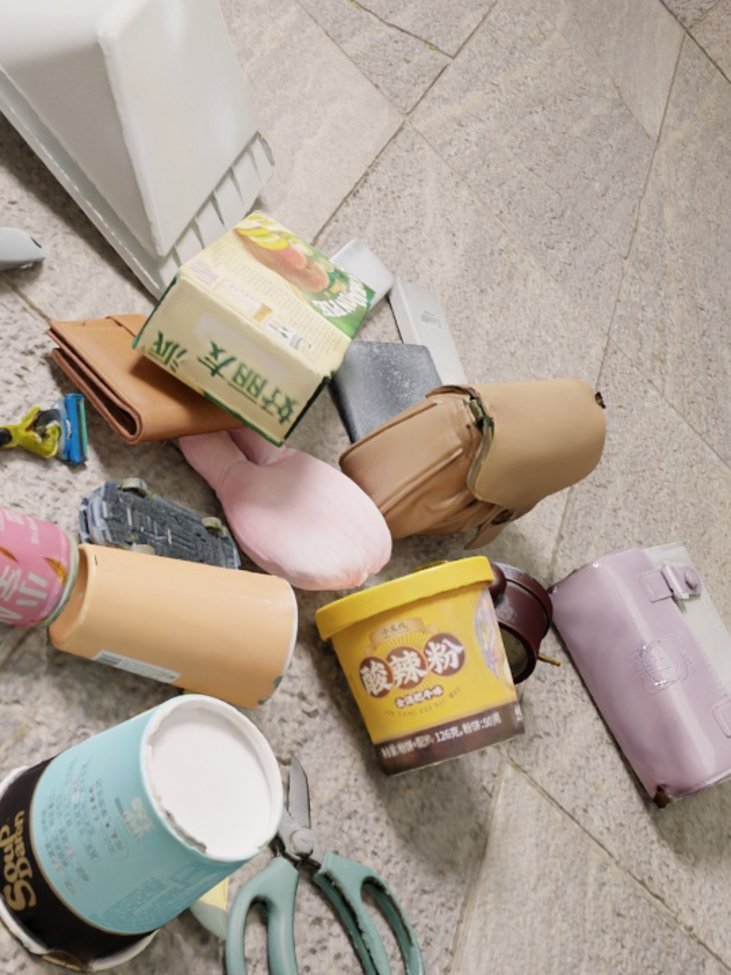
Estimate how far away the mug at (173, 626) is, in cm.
69.3
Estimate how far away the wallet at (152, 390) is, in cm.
80.9
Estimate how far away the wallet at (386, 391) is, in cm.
101.0
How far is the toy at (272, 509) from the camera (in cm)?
83.5
